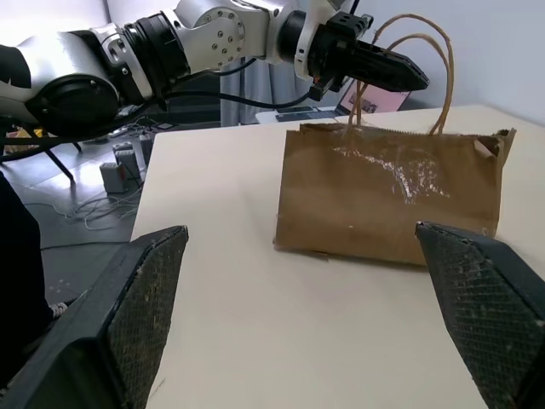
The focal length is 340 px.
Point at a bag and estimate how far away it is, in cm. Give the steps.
Pixel: (392, 192)
Endpoints: (287, 134), (506, 159)
Apparent span = √((506 - 287)² + (159 - 134)²) = 220 px
True span ≈ 19.9 cm
Depth = focal length · true span / apparent span = 340 · 19.9 / 220 = 30.8 cm
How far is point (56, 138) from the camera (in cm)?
27.6
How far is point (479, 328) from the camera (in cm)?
7.2
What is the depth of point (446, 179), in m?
0.313
